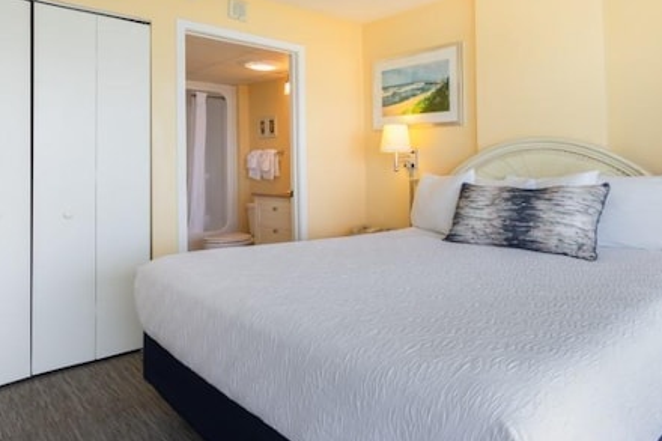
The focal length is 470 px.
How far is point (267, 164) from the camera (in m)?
5.65
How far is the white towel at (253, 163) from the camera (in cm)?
584.6
